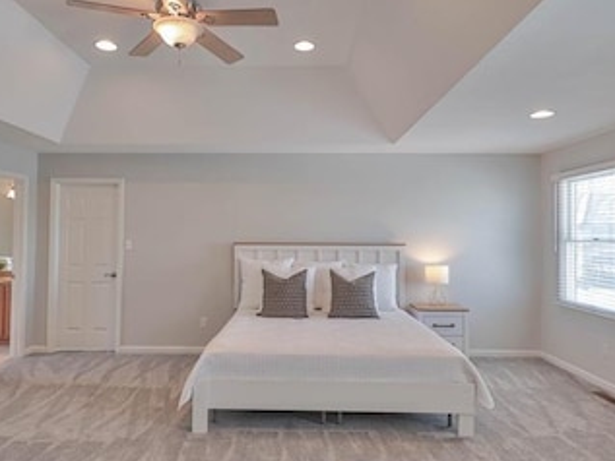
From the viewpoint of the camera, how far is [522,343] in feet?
17.5

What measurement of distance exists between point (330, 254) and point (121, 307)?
2.57 m

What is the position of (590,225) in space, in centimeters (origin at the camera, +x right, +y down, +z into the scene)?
(277, -2, 457)

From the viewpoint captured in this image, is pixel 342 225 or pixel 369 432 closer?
pixel 369 432

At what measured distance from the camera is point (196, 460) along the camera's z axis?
2.69 m

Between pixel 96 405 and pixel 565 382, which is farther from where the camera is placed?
pixel 565 382

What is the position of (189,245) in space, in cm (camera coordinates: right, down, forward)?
(-143, 20, 537)

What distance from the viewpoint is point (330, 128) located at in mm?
4728

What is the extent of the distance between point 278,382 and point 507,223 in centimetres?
356

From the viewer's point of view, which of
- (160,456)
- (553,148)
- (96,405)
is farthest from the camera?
(553,148)

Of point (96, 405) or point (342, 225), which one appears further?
point (342, 225)

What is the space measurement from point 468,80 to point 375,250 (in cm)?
267

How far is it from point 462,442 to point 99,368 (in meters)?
3.58

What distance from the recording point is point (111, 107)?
4.63 metres

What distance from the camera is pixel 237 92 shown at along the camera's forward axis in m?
4.57

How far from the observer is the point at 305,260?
5274mm

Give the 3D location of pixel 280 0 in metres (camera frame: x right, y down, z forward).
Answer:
(-0.20, -1.58, 3.26)

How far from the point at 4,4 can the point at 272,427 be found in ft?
11.6

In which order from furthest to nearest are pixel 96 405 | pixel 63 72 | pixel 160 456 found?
pixel 63 72 > pixel 96 405 > pixel 160 456

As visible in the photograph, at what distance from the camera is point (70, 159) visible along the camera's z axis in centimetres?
542

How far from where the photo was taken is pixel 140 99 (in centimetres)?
461

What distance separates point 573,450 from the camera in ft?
9.54

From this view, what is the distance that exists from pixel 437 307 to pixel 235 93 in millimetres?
3047
